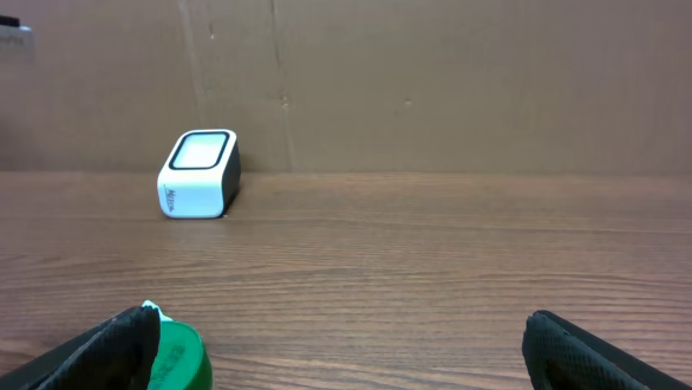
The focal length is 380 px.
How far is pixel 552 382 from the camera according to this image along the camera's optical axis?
8.4cm

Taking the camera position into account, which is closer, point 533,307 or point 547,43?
point 533,307

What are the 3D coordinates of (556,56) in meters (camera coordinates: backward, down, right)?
(-0.523, -0.191, 0.290)

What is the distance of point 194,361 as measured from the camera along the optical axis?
211mm

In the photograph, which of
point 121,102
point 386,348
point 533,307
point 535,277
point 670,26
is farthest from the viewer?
point 121,102

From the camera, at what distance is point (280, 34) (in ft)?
1.82

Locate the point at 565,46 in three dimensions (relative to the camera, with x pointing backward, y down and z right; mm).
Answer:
(-516, -202, 299)

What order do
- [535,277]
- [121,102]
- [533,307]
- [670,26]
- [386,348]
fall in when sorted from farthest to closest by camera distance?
[121,102]
[670,26]
[535,277]
[533,307]
[386,348]

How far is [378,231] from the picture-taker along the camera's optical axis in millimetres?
473

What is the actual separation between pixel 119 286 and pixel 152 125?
1.115ft

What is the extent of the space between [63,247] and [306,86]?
388 mm

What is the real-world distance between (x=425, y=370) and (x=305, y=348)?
3.85 inches

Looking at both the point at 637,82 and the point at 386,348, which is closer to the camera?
the point at 386,348

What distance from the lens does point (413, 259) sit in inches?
16.46

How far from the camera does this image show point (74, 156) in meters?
0.69

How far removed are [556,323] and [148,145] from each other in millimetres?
710

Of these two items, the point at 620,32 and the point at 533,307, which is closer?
the point at 533,307

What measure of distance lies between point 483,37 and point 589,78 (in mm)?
160

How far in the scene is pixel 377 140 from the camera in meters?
0.61

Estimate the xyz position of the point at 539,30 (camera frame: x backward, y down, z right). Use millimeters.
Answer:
(-511, -223, 261)

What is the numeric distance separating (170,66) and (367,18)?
0.32m

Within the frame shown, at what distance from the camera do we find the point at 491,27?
1.696 ft

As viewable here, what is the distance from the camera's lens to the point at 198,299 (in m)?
0.38
